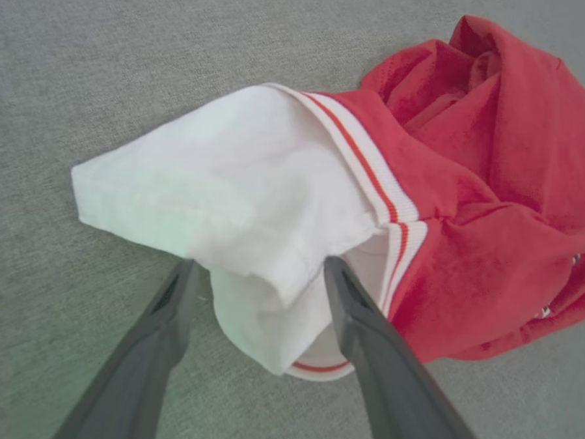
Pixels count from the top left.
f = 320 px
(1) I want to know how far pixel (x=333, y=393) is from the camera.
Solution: Pixel (x=333, y=393) sits about 0.152 meters away.
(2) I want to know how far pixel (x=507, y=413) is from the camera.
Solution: Pixel (x=507, y=413) sits about 0.194 meters away.
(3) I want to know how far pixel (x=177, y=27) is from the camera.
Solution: Pixel (x=177, y=27) sits about 0.186 meters away.
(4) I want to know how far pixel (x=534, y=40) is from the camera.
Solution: Pixel (x=534, y=40) sits about 0.331 meters away.
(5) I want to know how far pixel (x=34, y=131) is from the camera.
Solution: Pixel (x=34, y=131) sits about 0.137 meters away.
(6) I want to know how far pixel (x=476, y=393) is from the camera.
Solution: Pixel (x=476, y=393) sits about 0.186 meters away.
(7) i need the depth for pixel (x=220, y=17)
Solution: Roughly 0.200 meters.
